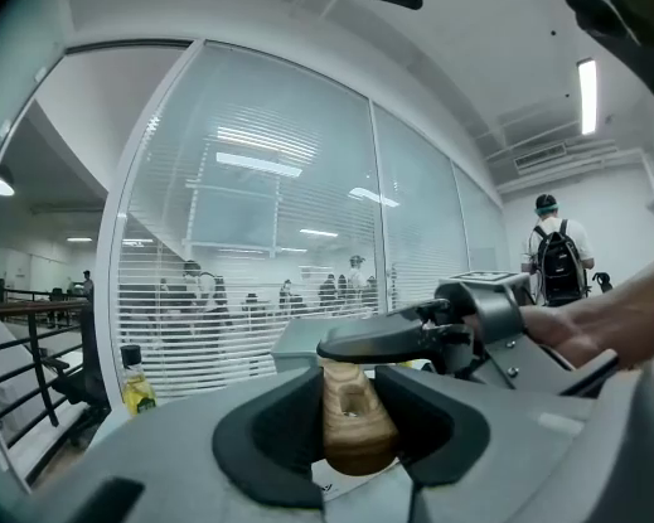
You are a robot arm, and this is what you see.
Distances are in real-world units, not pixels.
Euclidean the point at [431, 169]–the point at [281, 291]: 1403 millimeters
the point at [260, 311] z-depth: 647 millimeters
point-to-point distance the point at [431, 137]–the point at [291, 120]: 1273 millimeters
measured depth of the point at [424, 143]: 1296 millimeters
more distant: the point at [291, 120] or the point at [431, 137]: the point at [431, 137]
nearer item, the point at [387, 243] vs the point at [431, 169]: the point at [387, 243]
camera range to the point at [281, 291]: 695 millimeters
